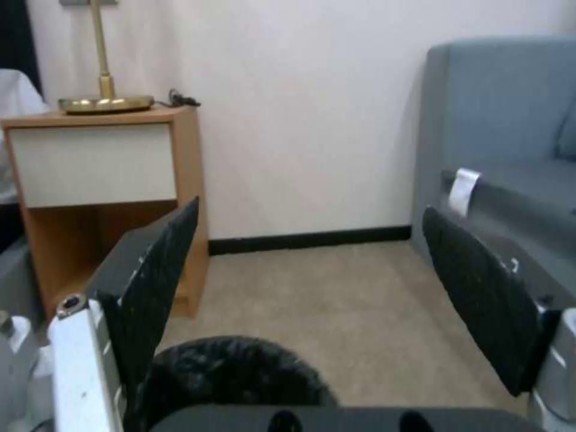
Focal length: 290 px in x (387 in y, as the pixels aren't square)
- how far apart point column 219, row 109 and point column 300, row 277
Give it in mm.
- Roughly 521 mm.
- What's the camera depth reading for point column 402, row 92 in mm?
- Roughly 1071 mm.
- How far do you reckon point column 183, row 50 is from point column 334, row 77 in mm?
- Roughly 519 mm.
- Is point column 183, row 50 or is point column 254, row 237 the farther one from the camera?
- Point column 254, row 237.
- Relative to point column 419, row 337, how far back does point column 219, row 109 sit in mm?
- Roughly 270 mm.
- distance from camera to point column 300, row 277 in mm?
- Roughly 993 mm.
